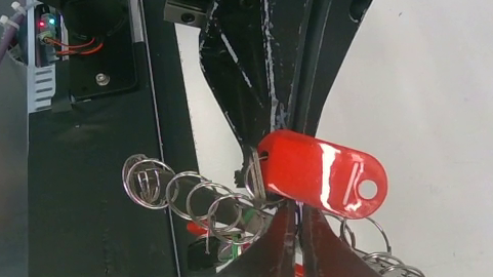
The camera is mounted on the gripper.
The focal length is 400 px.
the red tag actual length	5 cm.
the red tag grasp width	2 cm.
